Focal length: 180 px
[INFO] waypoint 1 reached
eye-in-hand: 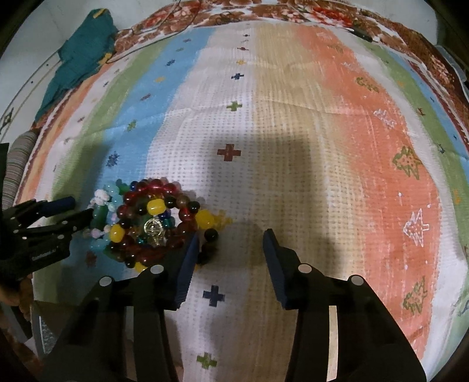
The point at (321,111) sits 0.158 meters from the camera.
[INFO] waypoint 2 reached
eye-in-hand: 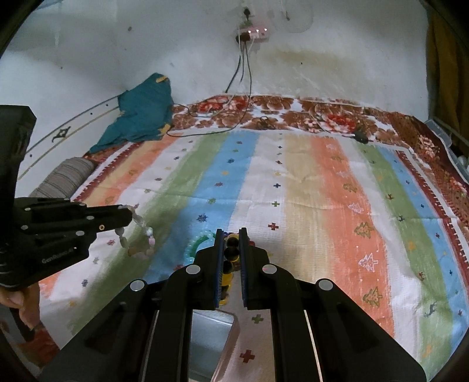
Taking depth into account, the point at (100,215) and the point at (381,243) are 0.432 meters apart.
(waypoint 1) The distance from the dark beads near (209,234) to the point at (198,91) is 0.176 meters.
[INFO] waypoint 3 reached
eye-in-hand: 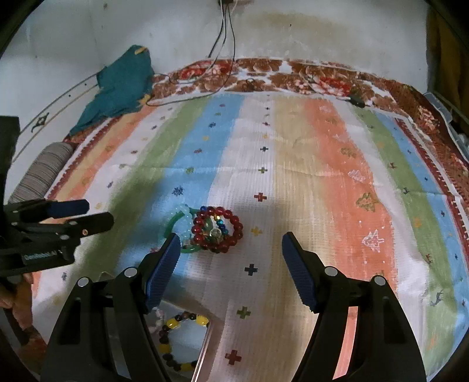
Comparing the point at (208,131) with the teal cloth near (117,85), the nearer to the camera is the point at (208,131).
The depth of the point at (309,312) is 0.163 meters.
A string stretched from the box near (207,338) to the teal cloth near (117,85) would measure 1.015 meters.
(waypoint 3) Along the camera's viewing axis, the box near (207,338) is 0.155 meters out.
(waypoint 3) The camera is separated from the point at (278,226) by 0.246 meters.
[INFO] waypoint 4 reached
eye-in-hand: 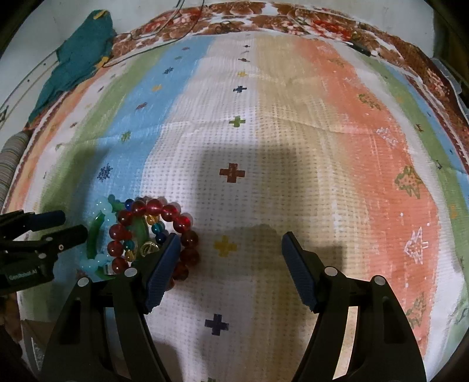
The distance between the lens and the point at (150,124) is 0.188 meters.
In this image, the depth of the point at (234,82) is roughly 0.210 meters.
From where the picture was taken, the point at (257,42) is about 0.302 meters away.
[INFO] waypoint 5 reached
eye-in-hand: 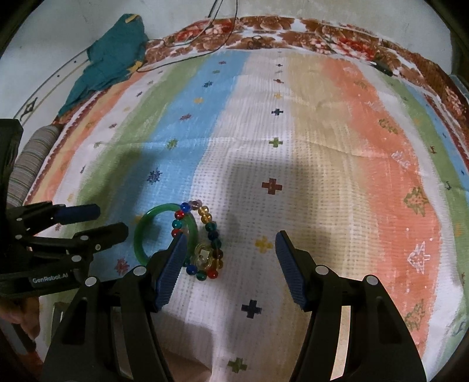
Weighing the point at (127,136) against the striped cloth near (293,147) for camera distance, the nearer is the striped cloth near (293,147).
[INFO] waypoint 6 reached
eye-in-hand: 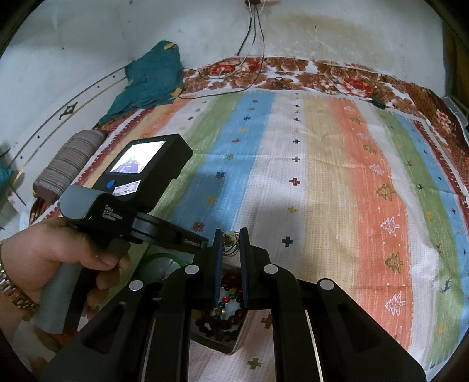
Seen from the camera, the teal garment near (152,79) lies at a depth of 0.728 meters.
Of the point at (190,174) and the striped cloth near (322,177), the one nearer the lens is the striped cloth near (322,177).
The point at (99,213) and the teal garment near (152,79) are 0.941 meters apart.
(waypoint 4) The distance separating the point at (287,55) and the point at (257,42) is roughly 0.103 meters.
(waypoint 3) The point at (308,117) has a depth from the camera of 0.437 meters.
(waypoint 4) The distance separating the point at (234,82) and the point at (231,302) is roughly 0.244 meters.
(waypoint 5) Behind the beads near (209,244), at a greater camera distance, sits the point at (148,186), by 0.047 meters.
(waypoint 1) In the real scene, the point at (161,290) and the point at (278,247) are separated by 0.064 meters, point to point.
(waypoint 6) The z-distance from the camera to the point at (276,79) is 0.665 meters.
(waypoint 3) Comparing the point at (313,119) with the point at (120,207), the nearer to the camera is the point at (120,207).
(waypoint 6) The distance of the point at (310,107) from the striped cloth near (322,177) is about 0.314 meters.
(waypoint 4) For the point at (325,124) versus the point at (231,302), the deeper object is the point at (325,124).
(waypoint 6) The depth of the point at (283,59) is 0.707 meters.
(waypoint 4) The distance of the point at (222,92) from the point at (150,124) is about 0.097 meters.
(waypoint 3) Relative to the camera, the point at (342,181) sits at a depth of 0.280 meters.
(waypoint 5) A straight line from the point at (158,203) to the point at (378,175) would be 0.255 meters long.
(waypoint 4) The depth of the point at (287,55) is 0.258 meters.
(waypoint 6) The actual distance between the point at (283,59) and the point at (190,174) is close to 0.790 meters.
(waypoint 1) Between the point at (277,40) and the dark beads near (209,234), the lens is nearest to the dark beads near (209,234).
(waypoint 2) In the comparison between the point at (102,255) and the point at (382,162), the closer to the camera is the point at (102,255).
